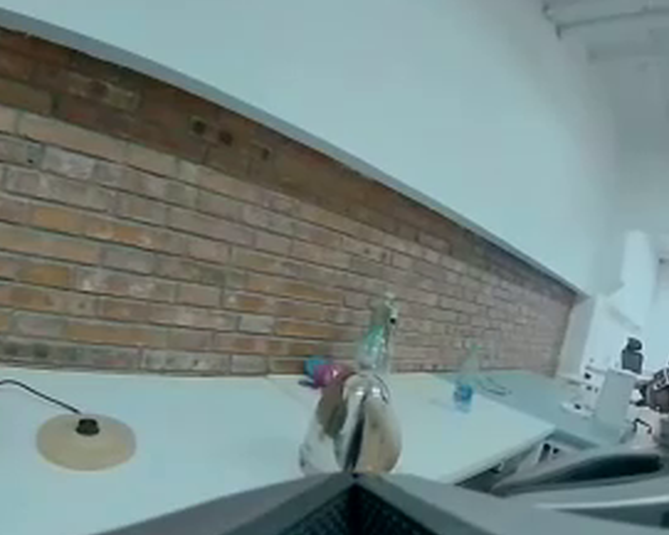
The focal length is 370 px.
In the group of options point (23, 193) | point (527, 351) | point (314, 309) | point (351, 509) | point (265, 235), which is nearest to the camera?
point (351, 509)

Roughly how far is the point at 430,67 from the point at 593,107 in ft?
6.785

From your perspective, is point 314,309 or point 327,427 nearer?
point 327,427

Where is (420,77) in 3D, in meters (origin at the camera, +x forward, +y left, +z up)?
(1.147, -0.281, 0.634)

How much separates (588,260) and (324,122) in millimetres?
2581

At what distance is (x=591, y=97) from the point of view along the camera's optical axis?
2294mm

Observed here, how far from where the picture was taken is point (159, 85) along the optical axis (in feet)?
2.635

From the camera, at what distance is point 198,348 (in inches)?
37.15

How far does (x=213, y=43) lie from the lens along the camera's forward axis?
73.7 centimetres

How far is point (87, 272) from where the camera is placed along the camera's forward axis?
759 millimetres

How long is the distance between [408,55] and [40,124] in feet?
3.406

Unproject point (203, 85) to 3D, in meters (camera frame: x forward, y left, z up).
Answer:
(0.753, 0.287, 0.400)

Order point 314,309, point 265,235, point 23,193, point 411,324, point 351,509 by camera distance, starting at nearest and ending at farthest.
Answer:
1. point 351,509
2. point 23,193
3. point 265,235
4. point 314,309
5. point 411,324

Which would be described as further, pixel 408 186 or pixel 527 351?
pixel 527 351

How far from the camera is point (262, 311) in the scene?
1.056m

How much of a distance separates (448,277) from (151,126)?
1.286 meters

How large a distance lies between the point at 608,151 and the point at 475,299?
221.1cm

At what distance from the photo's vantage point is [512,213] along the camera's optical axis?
1.639 m

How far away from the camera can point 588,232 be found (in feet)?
8.122

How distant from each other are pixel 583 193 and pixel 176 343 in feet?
8.826

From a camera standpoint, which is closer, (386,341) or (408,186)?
(386,341)

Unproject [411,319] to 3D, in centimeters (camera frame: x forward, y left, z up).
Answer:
(148.2, -31.1, -21.1)

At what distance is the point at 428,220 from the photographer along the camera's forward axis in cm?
146.9
